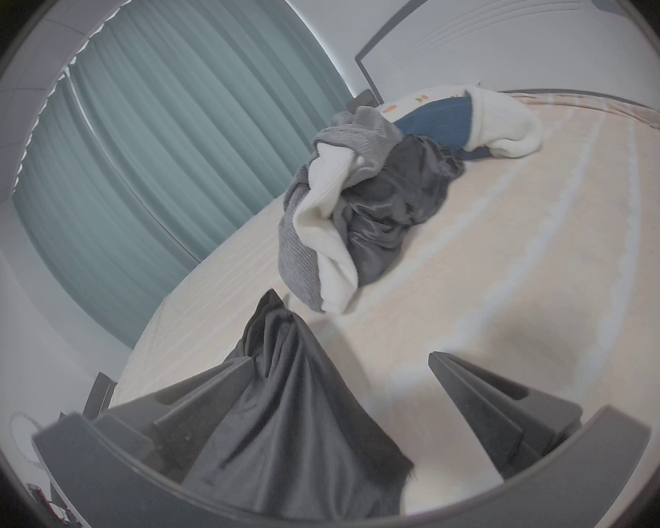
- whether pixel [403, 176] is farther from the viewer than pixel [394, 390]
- yes
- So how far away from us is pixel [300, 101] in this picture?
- Its depth is about 43.4 inches.
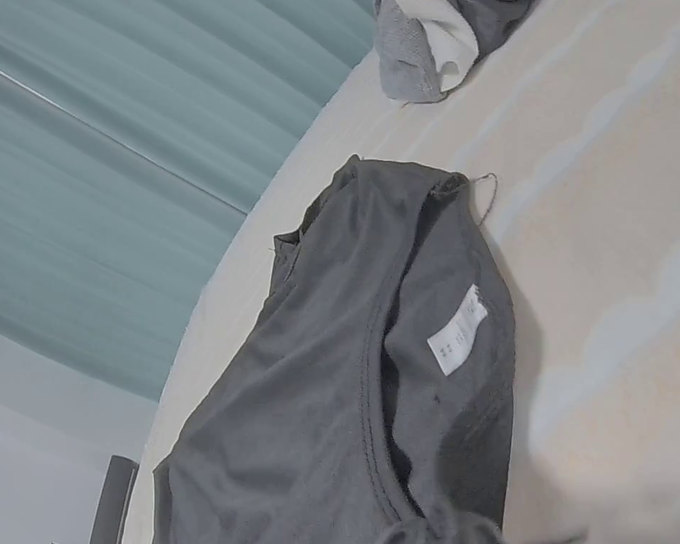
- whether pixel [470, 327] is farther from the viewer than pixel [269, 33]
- no
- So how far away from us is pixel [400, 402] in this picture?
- Its depth is about 5.2 inches.
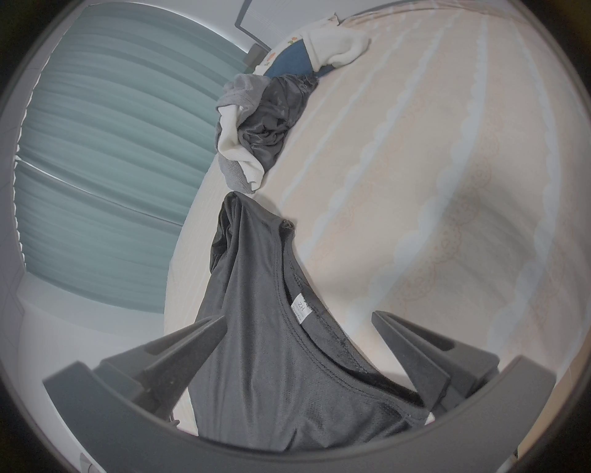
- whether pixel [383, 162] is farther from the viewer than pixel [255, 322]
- no
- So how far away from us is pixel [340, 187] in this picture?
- Its depth is about 5.8 inches.
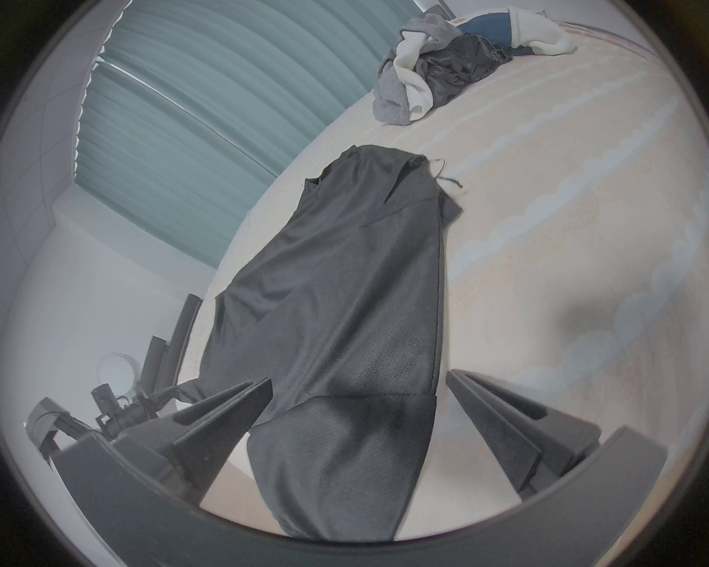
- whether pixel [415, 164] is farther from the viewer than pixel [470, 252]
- yes
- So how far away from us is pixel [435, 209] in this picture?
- Its depth is about 5.2 inches.
